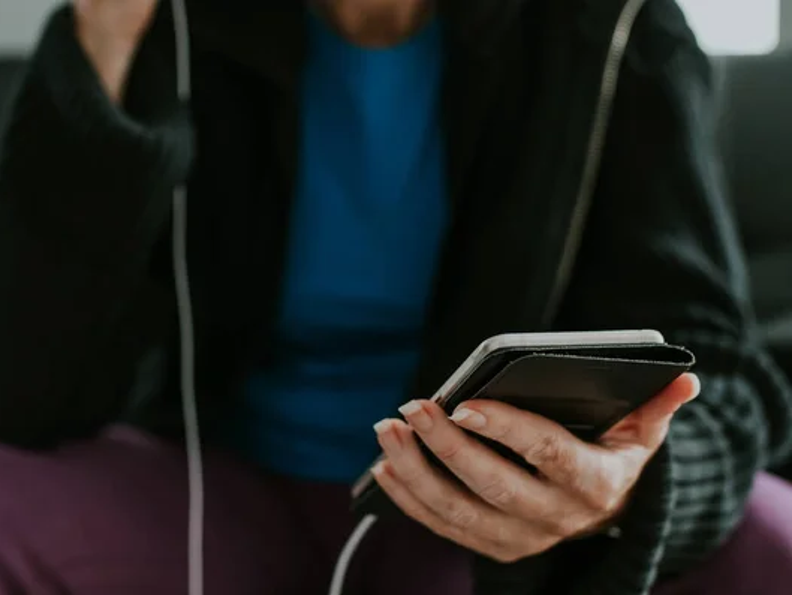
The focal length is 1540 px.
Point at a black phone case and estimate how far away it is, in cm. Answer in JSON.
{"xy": [559, 391], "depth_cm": 62.0}
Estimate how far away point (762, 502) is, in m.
0.789
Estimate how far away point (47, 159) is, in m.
0.847
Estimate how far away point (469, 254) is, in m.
0.891
